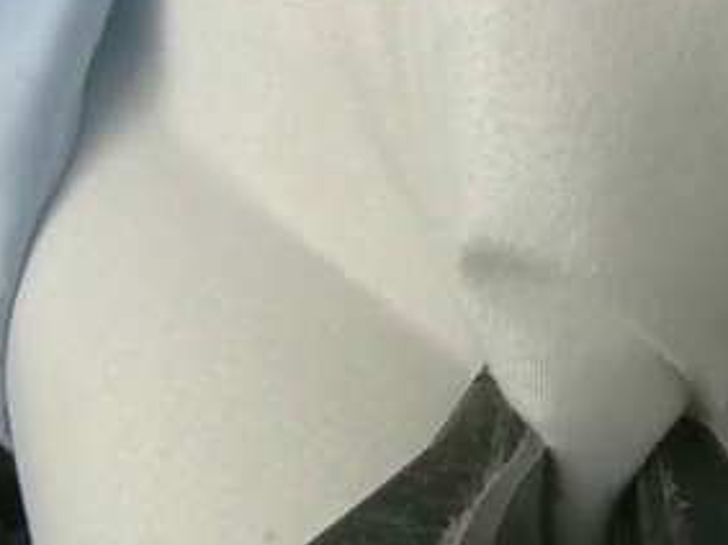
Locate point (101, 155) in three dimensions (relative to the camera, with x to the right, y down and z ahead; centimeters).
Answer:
(-3.9, -1.8, 18.4)

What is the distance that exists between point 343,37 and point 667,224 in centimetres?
5.3

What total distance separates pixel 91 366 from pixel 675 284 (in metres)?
0.099

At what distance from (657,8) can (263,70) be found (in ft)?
0.207

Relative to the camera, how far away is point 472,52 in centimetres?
11.6

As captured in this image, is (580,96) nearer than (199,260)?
Yes

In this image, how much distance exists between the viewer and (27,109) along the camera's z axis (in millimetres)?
189

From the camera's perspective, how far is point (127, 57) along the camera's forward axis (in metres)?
0.184

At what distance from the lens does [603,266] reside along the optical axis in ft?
0.347

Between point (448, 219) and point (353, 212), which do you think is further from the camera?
point (353, 212)

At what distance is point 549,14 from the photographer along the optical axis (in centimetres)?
11.1

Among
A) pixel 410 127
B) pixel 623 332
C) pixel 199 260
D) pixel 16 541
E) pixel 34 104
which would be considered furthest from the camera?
pixel 16 541

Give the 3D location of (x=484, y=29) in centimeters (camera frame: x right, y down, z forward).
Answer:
(1.3, -2.5, 11.5)

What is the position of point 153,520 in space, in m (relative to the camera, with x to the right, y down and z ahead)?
(-0.028, 0.034, 0.163)

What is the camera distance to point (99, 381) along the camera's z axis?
174mm

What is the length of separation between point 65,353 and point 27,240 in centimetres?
2.4

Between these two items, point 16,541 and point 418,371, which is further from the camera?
point 16,541

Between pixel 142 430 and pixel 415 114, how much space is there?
66 millimetres

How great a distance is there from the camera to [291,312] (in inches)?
5.87

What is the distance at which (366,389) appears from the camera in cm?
14.1

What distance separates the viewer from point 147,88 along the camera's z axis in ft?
0.589

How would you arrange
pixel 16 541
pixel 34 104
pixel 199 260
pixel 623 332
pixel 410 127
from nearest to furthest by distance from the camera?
pixel 623 332 → pixel 410 127 → pixel 199 260 → pixel 34 104 → pixel 16 541

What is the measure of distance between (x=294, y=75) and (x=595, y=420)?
0.068 meters
